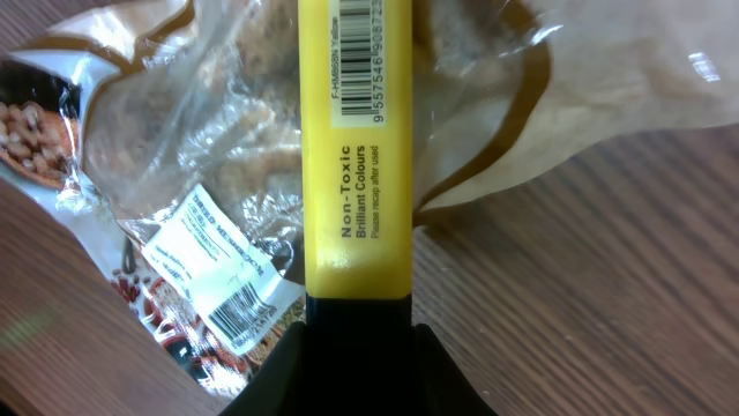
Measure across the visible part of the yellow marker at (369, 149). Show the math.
True size ≈ 2.5 cm
Endpoints: (304, 149), (411, 149)
Apparent size = 411 - 304 = 107 px
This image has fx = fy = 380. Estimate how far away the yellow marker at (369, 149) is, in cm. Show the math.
Distance = focal length · true size / apparent size = 380 · 2.5 / 107 = 8.9 cm
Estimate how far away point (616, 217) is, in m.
0.109
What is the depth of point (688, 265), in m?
0.107
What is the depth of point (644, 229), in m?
0.108
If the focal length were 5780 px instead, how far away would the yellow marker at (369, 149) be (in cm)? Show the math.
Distance = focal length · true size / apparent size = 5780 · 2.5 / 107 = 135.0 cm
